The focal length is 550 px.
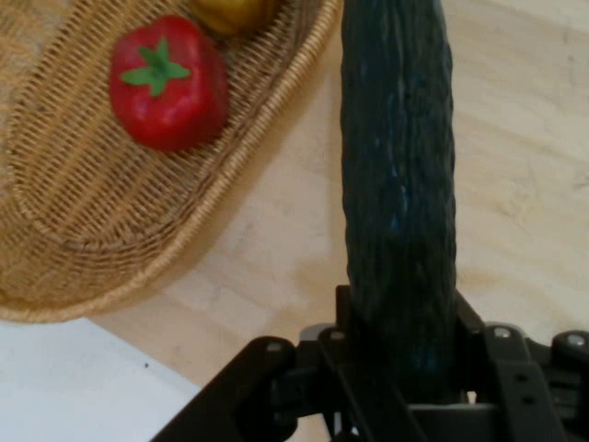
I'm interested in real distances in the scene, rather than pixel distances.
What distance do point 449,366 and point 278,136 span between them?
27.0 cm

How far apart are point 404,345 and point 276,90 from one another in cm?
20.5

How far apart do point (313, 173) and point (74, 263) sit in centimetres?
17.9

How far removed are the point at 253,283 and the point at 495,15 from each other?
0.237m

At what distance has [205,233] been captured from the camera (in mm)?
396

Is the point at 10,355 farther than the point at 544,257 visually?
Yes

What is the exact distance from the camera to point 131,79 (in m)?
0.328

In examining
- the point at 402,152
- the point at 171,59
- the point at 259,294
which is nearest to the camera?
the point at 402,152

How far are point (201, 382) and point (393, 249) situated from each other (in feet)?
0.930

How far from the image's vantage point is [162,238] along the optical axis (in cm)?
38.1

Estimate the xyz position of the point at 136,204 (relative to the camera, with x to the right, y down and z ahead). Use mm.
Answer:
(-112, -11, 395)

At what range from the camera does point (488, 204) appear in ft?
1.142

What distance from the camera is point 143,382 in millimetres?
398

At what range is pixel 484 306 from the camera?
0.341m

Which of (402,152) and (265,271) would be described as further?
(265,271)

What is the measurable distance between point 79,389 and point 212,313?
118 mm

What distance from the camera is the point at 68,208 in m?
0.408

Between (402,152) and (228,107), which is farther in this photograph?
(228,107)

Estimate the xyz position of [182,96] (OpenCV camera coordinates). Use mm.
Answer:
(-66, -73, 326)

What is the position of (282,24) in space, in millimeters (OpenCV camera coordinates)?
(-8, -130, 372)

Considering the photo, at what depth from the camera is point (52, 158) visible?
416 mm

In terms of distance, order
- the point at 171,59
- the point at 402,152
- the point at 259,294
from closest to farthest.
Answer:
the point at 402,152 → the point at 171,59 → the point at 259,294

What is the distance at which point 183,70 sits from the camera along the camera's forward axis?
327mm
